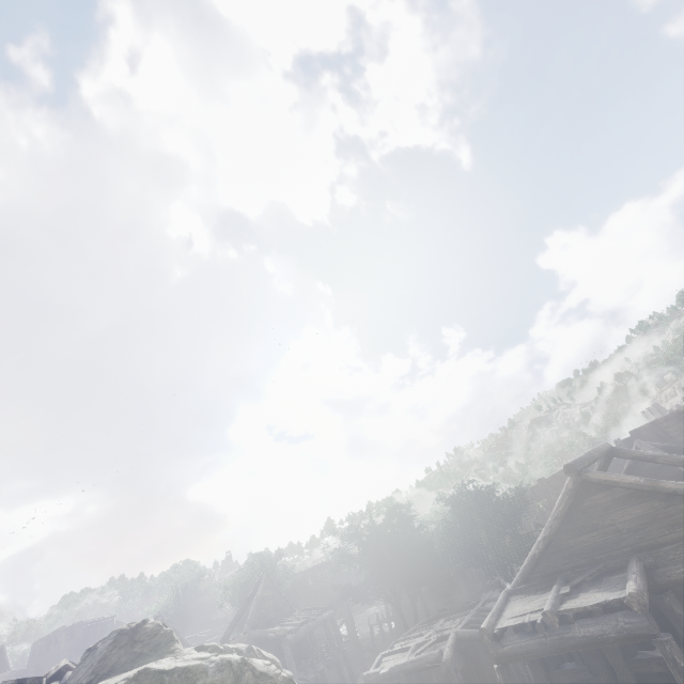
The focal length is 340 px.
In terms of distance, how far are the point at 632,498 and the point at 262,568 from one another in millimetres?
39981

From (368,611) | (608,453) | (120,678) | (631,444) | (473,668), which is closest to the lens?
(120,678)

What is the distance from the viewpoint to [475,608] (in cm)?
2091

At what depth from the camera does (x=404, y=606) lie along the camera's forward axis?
128ft

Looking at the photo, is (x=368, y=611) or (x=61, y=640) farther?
(x=368, y=611)

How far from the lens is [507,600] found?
472 inches

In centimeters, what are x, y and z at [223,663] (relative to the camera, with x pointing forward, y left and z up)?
(411, 142, -386)

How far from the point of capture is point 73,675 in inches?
189

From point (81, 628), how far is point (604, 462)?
231 feet

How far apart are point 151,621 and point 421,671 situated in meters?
16.4

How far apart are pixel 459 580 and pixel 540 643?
31.8 metres

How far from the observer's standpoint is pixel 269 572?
1503 inches

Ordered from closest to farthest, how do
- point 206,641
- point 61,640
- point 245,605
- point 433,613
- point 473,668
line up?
point 473,668 < point 245,605 < point 433,613 < point 206,641 < point 61,640

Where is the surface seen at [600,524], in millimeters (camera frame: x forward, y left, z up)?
(10836, -8178, -5774)

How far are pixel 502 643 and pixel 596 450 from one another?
25.1 feet

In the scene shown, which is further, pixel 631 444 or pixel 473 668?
pixel 631 444

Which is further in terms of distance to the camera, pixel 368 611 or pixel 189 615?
pixel 368 611

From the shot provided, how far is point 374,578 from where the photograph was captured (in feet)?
106

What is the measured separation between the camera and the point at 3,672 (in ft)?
144

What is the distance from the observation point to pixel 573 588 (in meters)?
10.5

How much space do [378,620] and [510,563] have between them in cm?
2042

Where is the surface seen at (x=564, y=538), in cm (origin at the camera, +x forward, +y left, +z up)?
(1144, -745, -656)

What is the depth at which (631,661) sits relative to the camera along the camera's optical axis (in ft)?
31.4
